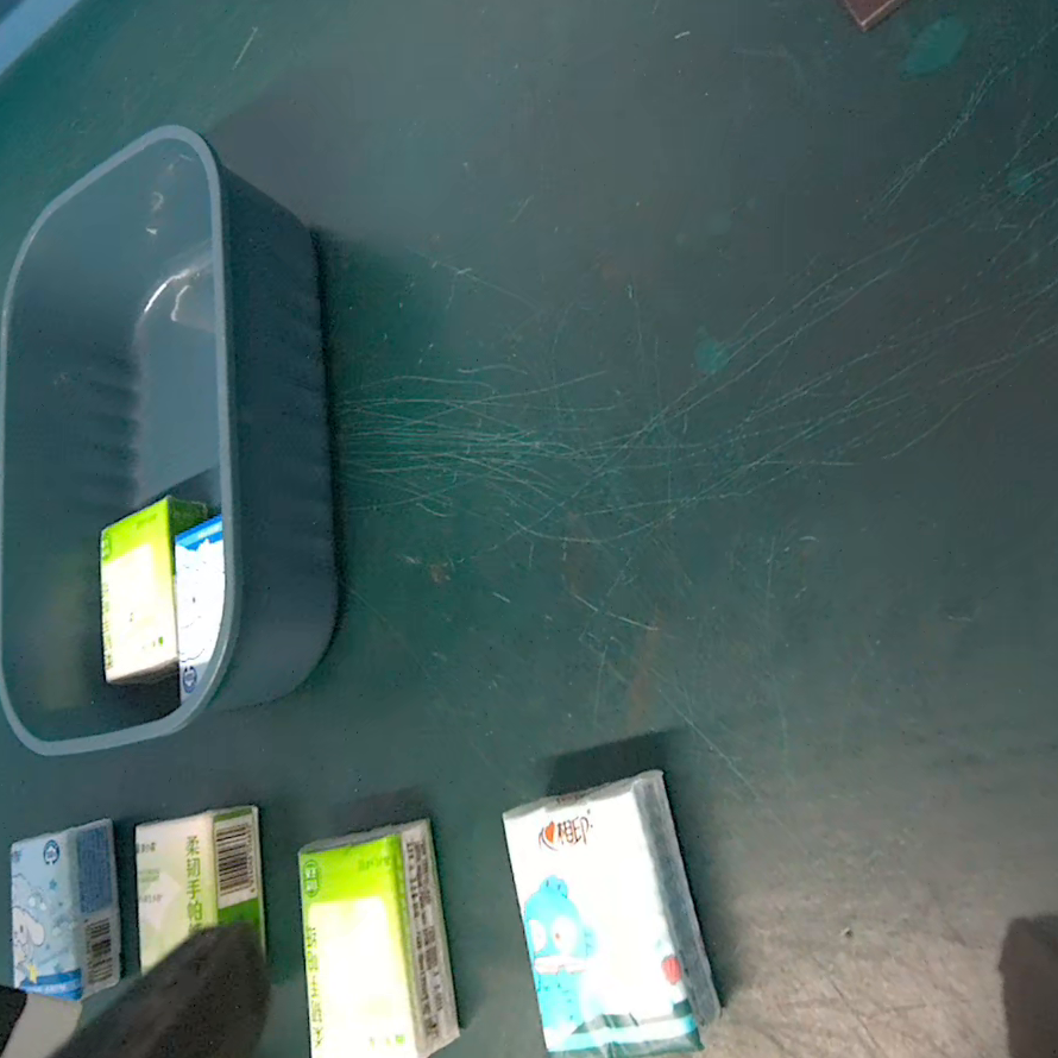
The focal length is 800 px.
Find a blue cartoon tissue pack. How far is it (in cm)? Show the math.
Position in the image: (627, 994)
Opposite edges: (528, 946), (693, 906)
Size in the image = √((693 − 528)² + (946 − 906)²) = 170 px
True size ≈ 5.6 cm
Distance = focal length × true size ÷ size in the image = 800 × 5.6 ÷ 170 = 26.4 cm
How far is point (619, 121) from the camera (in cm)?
31.8
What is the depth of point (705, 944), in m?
0.264
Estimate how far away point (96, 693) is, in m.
0.383
